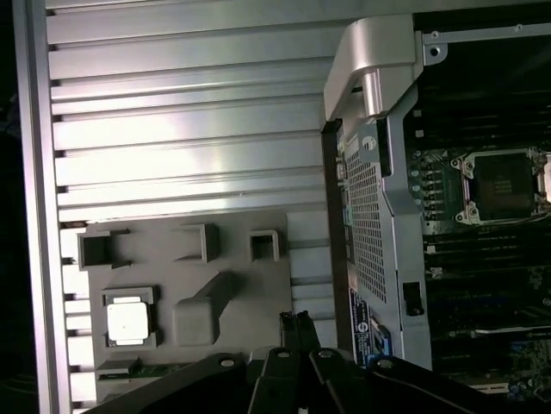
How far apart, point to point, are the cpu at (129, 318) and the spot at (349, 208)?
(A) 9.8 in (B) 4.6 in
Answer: (A)
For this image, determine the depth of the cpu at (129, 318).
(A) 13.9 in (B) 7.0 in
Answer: (A)
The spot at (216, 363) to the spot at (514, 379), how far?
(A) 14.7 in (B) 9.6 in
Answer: (A)
